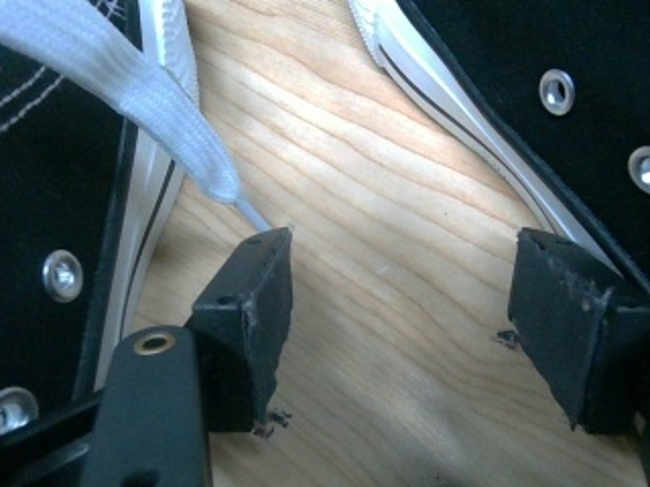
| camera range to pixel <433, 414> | 3.7 inches. |
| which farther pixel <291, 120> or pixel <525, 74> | Pixel <291, 120>. |
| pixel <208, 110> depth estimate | 5.8 inches. |
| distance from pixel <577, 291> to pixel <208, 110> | 4.9 inches. |
